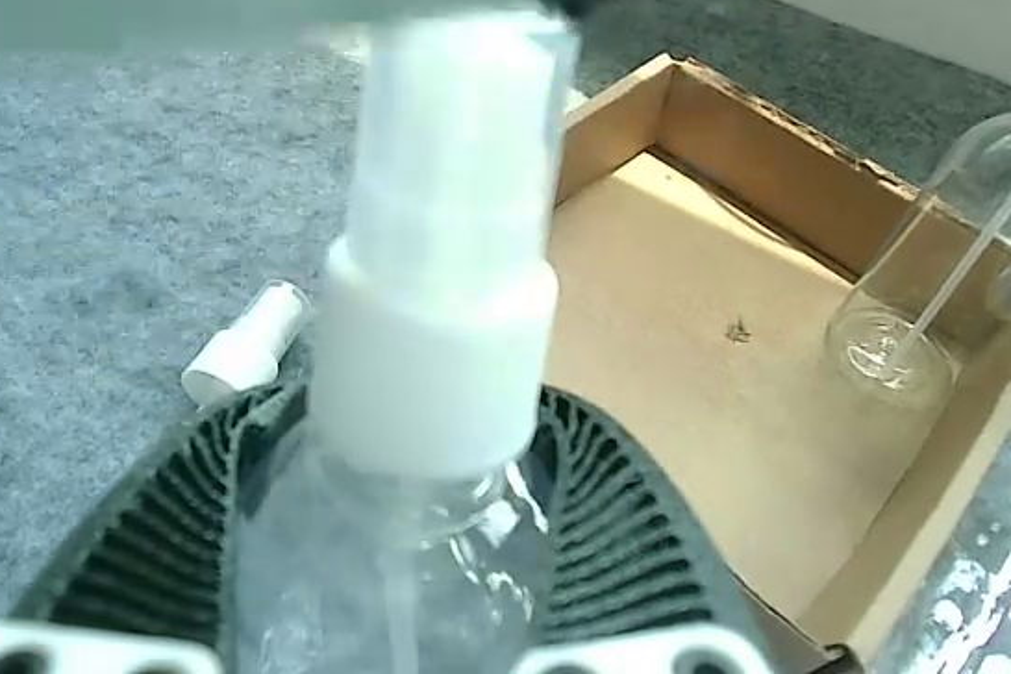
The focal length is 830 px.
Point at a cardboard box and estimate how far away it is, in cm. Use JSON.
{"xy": [717, 228], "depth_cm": 31.0}
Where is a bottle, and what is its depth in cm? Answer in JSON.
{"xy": [395, 554], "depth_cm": 10.2}
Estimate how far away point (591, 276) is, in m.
0.289
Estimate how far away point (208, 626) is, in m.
0.080
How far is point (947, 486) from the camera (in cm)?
20.8
